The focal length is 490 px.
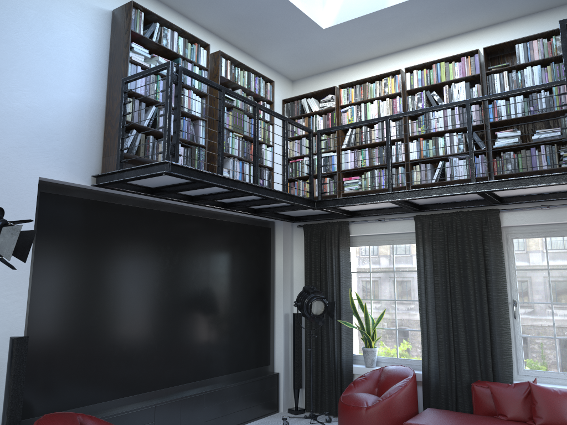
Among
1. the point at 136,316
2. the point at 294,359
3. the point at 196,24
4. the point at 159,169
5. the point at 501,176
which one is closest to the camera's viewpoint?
the point at 159,169

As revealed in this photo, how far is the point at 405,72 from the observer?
5.89 metres

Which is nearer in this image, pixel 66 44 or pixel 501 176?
pixel 66 44

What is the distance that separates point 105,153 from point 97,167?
147mm

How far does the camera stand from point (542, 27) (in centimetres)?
535

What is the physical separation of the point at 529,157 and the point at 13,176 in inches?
186

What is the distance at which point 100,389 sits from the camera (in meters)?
4.27

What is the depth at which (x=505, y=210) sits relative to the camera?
17.1ft

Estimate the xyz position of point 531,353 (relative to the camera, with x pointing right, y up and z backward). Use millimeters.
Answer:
(2558, -1664, -5066)

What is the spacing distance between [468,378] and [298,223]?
2842mm

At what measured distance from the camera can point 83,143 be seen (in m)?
4.27

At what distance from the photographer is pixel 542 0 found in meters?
5.16

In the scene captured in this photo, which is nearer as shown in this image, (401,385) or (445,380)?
(401,385)

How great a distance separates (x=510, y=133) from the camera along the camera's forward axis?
5132 millimetres

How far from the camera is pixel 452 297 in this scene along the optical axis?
17.7ft

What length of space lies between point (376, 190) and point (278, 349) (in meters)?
2.42

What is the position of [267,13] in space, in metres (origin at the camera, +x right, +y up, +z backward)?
(-0.18, 1.98, -5.41)

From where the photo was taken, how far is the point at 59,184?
4160 millimetres

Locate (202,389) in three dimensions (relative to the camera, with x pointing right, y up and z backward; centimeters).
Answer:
(-87, -210, -523)

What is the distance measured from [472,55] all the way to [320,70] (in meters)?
2.08

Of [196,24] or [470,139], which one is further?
[196,24]

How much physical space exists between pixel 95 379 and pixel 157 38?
10.5ft

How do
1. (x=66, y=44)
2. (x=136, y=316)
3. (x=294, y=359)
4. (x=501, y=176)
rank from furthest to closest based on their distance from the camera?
(x=294, y=359)
(x=501, y=176)
(x=136, y=316)
(x=66, y=44)
